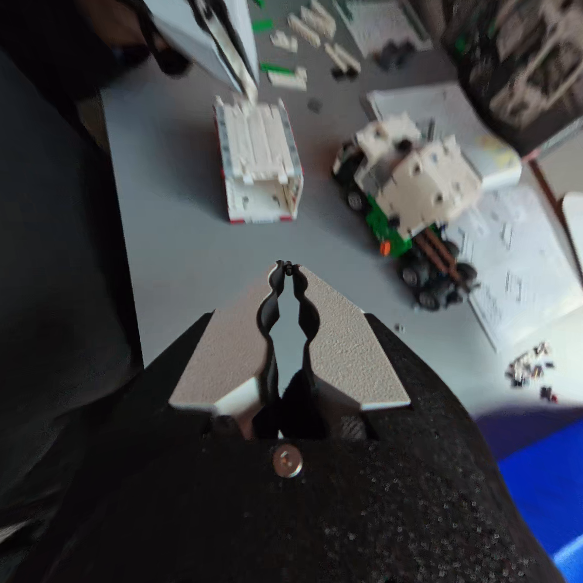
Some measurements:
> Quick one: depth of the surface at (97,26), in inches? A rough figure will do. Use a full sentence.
The distance between the lens and the surface at (97,26) is 10 in.
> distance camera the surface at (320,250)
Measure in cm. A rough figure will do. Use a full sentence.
Along the camera's viewing axis, the surface at (320,250) is 29 cm out.
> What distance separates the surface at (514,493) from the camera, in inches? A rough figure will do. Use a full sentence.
The camera sees the surface at (514,493) at a depth of 8 in.
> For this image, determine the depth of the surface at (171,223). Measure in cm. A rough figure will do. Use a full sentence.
Looking through the camera, the surface at (171,223) is about 26 cm away.
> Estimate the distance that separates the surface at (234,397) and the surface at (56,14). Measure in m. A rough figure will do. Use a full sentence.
The segment joining the surface at (234,397) and the surface at (56,14) has a length of 0.38 m.
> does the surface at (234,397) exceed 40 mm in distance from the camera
yes
